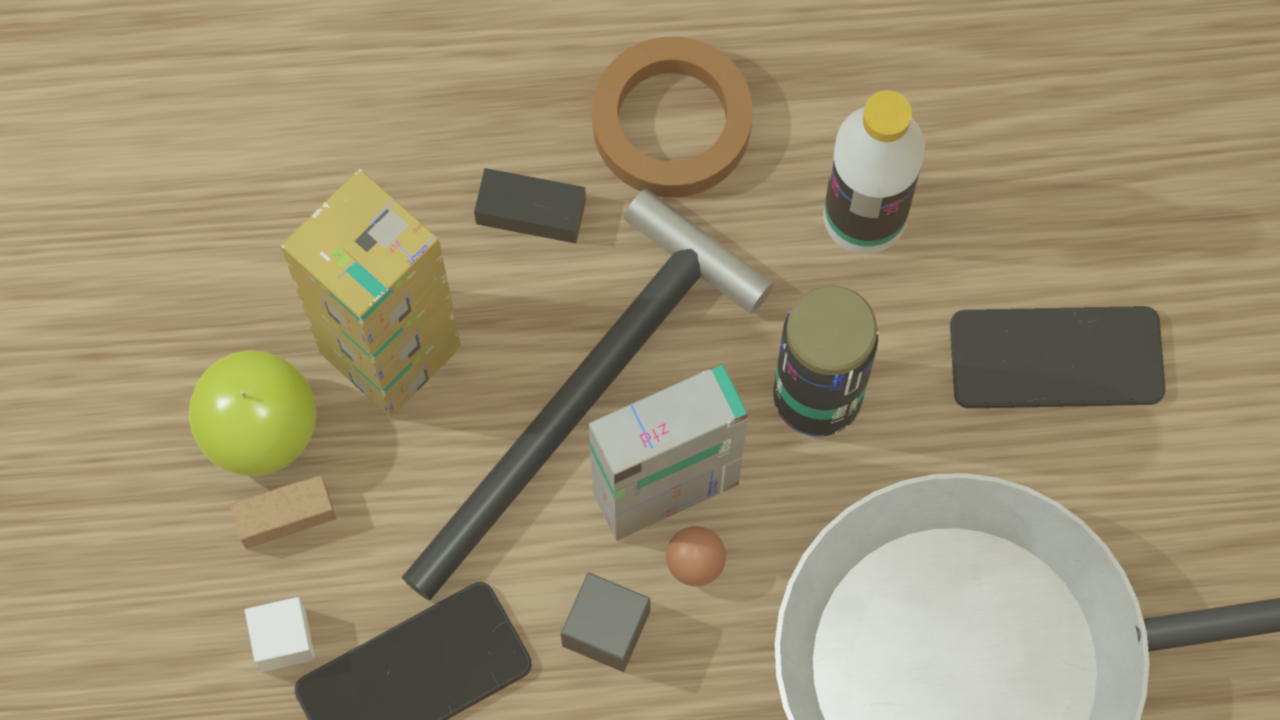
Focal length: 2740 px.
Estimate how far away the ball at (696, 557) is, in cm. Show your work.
Real span ≈ 3.8 cm
Edges: (696, 526), (696, 585)
Apparent span = 585 − 526 = 59 px
Distance = focal length × real span ÷ apparent span = 2740 × 3.8 ÷ 59 = 176.5 cm
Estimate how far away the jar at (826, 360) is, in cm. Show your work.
Real span ≈ 5.8 cm
Edges: (779, 353), (871, 368)
Apparent span = √((871 − 779)² + (368 − 353)²) = 93 px
Distance = focal length × real span ÷ apparent span = 2740 × 5.8 ÷ 93 = 170.9 cm
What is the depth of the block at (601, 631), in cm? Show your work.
Real span ≈ 5.1 cm
Edges: (590, 658), (620, 586)
Apparent span = √((620 − 590)² + (658 − 586)²) = 78 px
Distance = focal length × real span ÷ apparent span = 2740 × 5.1 ÷ 78 = 179.2 cm
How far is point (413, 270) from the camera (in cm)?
166.6
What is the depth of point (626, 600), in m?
1.77
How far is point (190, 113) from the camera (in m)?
1.92
